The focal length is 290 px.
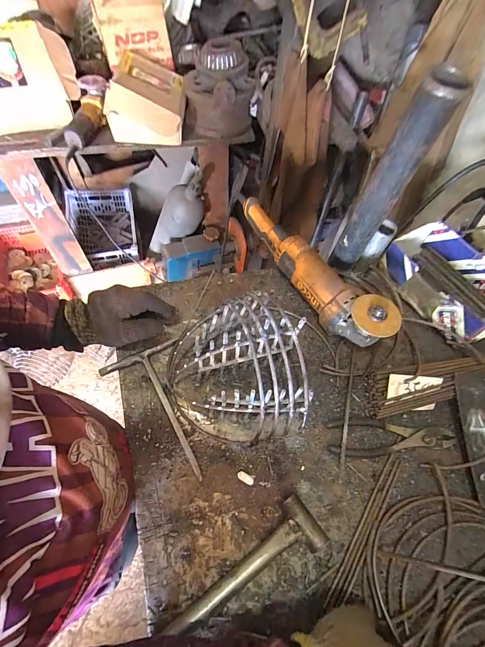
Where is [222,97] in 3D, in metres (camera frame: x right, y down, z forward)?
(-0.063, -0.636, 0.991)

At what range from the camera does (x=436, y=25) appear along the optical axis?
73.4cm

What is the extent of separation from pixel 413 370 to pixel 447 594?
0.992 ft

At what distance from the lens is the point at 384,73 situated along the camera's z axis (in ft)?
3.967

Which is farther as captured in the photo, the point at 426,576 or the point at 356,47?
the point at 356,47

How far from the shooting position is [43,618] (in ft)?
0.713

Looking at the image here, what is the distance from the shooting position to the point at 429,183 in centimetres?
98.2

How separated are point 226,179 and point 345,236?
839 mm

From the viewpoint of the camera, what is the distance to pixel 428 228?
0.621 metres

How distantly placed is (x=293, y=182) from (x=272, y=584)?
99.0cm

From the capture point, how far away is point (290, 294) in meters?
0.576

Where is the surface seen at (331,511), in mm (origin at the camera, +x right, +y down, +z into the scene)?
(125, 270, 369)

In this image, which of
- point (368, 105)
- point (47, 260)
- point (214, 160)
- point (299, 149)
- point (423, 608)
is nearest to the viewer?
point (423, 608)

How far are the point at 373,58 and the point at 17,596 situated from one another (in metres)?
1.587

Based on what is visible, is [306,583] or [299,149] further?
[299,149]

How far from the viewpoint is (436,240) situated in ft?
2.079

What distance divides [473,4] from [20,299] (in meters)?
0.979

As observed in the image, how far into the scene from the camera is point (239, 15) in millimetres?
1482

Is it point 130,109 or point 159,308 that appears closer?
point 159,308

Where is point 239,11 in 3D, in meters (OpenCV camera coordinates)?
(-0.020, -1.254, 1.473)

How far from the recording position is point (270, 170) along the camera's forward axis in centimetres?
101.5

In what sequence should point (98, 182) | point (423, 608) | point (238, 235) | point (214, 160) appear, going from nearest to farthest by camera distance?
point (423, 608) < point (214, 160) < point (238, 235) < point (98, 182)

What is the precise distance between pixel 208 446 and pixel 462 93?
500mm
